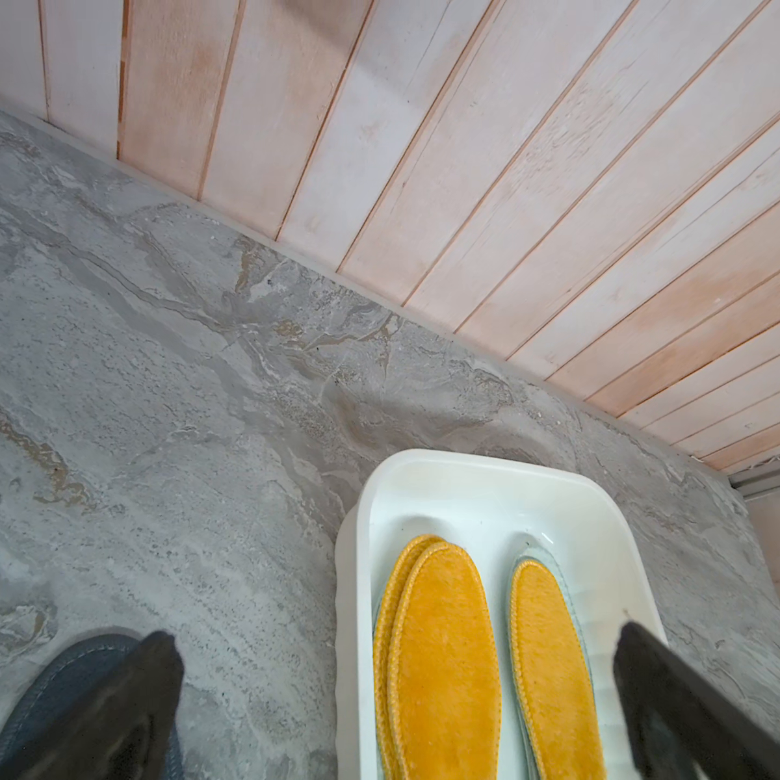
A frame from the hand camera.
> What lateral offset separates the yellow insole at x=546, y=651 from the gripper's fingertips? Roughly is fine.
Should be 11 cm to the right.
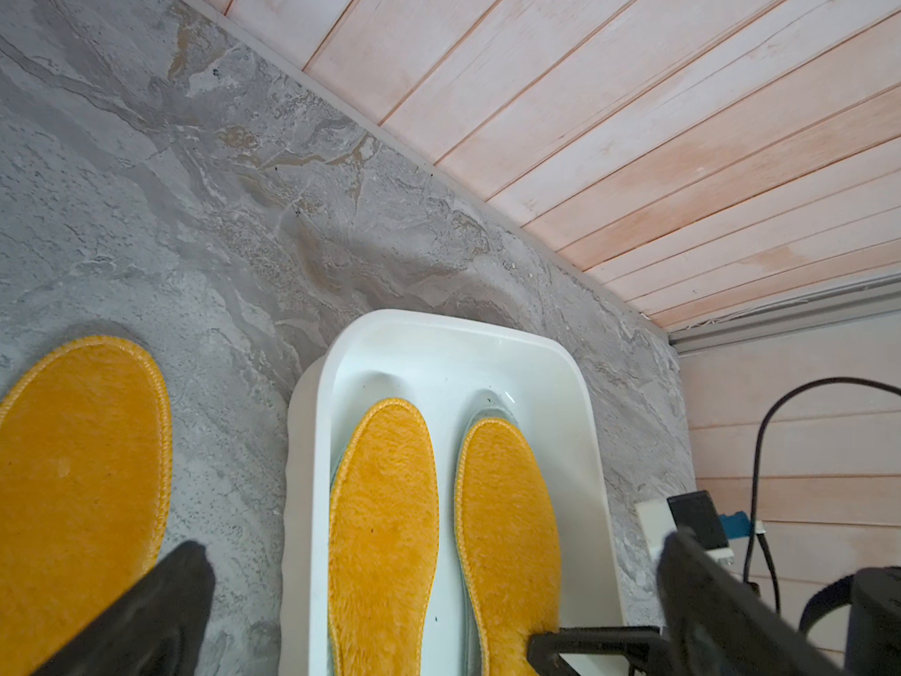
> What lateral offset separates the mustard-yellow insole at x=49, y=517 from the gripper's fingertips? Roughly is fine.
Should be 16 cm to the left.
